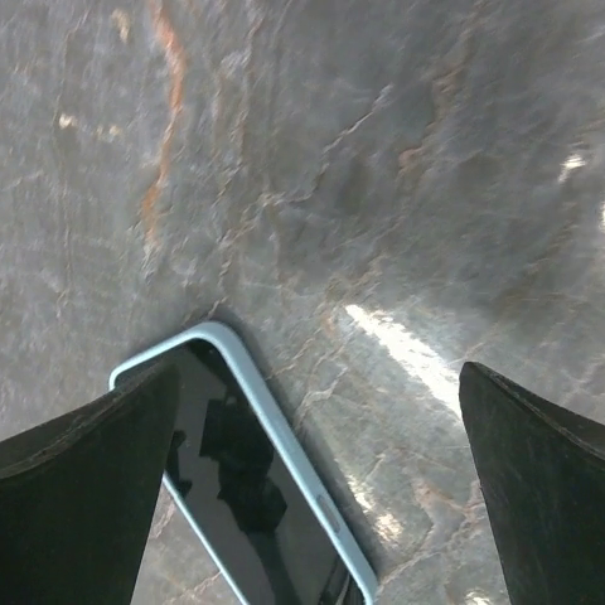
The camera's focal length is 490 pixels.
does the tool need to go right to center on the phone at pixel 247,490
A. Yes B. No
B.

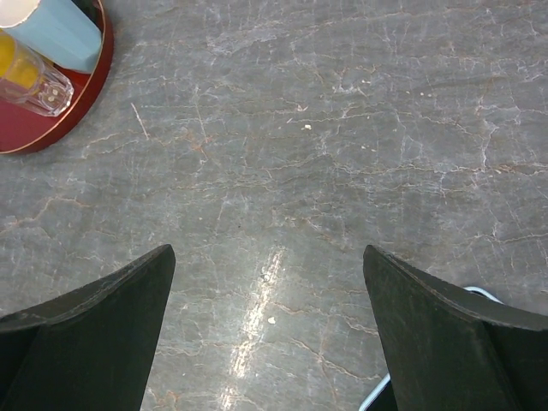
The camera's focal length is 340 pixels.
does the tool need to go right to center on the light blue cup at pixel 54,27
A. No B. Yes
A.

